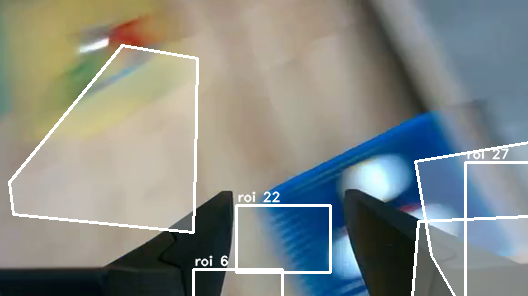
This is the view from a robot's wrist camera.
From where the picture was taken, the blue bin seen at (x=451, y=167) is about 228 mm away.
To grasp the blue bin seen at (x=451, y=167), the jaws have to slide right.
